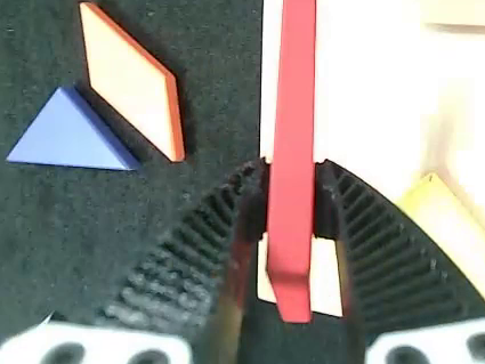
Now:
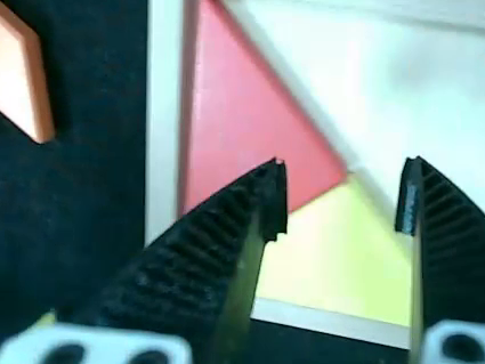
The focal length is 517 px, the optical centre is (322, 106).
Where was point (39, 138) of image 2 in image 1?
[173, 157]
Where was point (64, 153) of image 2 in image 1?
[191, 173]
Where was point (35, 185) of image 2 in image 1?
[168, 204]
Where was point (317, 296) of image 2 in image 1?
hidden
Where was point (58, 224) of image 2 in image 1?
hidden
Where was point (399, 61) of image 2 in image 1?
[464, 65]
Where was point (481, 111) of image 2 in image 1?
out of view
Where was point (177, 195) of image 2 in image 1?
hidden
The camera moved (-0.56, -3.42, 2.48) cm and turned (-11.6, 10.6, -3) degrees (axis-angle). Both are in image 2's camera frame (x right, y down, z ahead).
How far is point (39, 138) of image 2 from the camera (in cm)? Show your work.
Match in image 1: (173, 157)
Lens distortion: small
Without the rotation = (173, 157) rotated by (11.6, -10.6, 3) degrees = (62, 40)
Disparity in y = 40 - 138 = -98 px
Pixels from centre = 40 - 106 = -66 px
Depth = (focal length · move down - pixels from centre · move ahead) / disparity = (517 · (-3.42) - (-66) · 2.48) / (-98) = (-1768.14 - (-163.68)) / (-98) = -1604.46 / (-98) = 16.4 cm
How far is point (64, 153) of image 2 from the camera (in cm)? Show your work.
Match in image 1: (191, 173)
Lens distortion: small
Without the rotation = (191, 173) rotated by (11.6, -10.6, 3) degrees = (83, 59)
Disparity in y = 59 - 153 = -94 px
Pixels from centre = 59 - 106 = -47 px
Depth = (focal length · move down - pixels from centre · move ahead) / disparity = (517 · (-3.42) - (-47) · 2.48) / (-94) = (-1768.14 - (-116.56)) / (-94) = -1651.58 / (-94) = 17.6 cm
